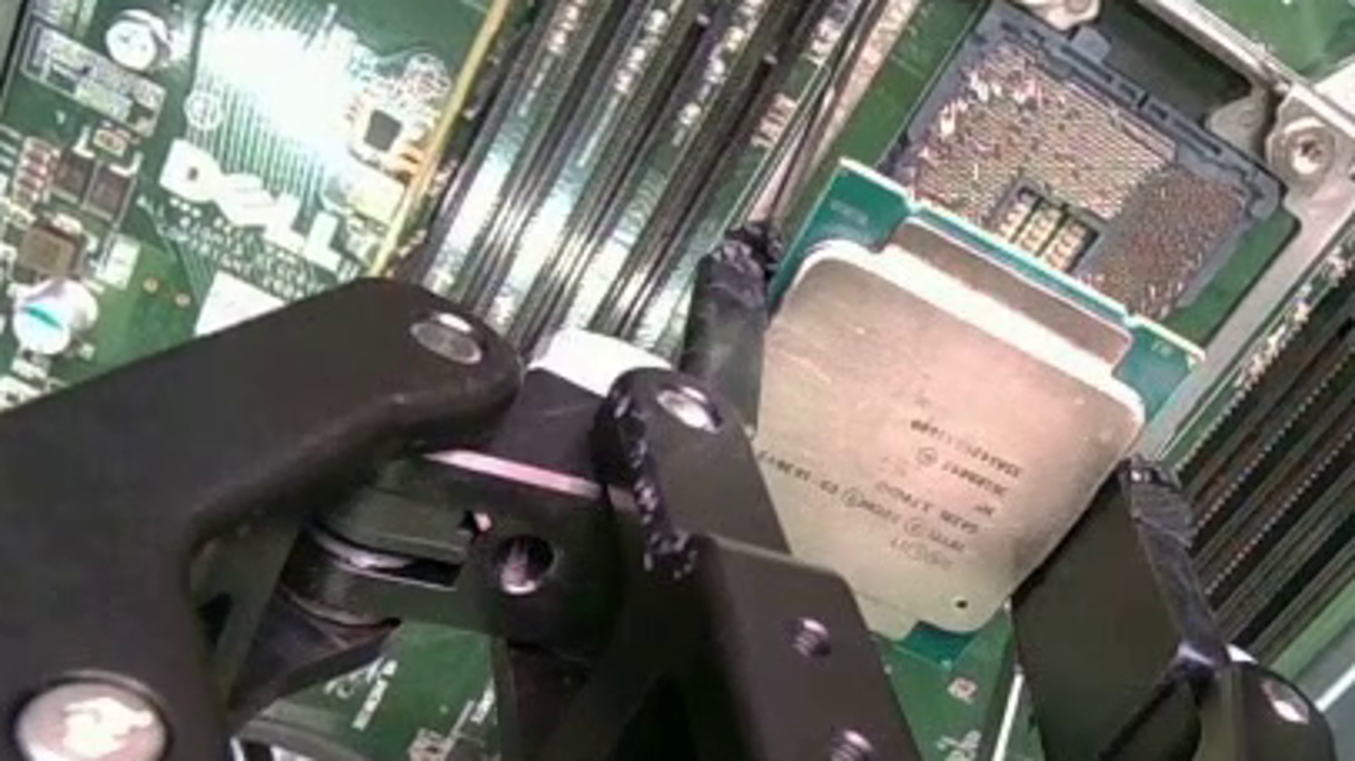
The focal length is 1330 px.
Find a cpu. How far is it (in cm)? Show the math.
Position in the image: (939, 442)
Endpoints: (762, 339), (1082, 512)
Size in pixels = √((1082 − 762)² + (512 − 339)²) = 364 px
Real size ≈ 4.2 cm
Distance from the camera = focal length × real size ÷ size in pixels = 1330 × 4.2 ÷ 364 = 15.3 cm
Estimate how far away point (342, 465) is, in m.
0.091
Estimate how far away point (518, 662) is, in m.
0.110
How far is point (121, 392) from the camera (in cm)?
8.3
